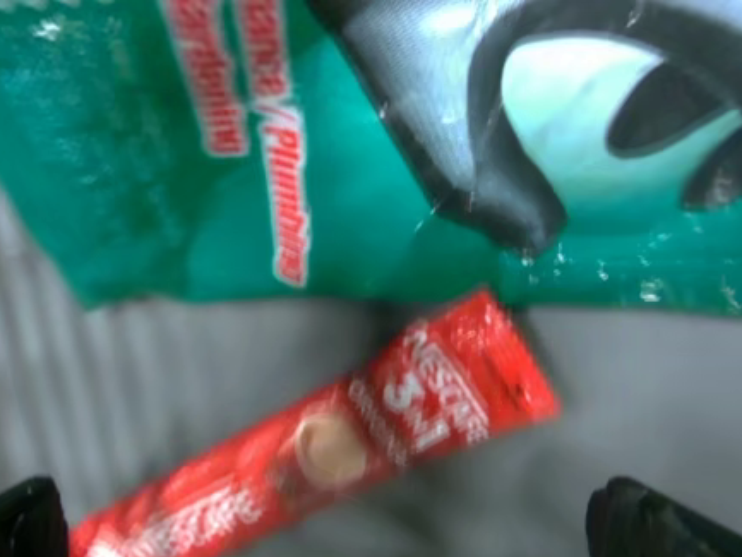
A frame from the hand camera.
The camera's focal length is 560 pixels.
**From the wrist camera view, how far is the bag seen at [564, 151] from the fingertips, in centimeters? Number only.**
8

**From the wrist camera view, how far is the red sachet seen at [454, 388] from the fingertips, in centimeters? Number only.**
4

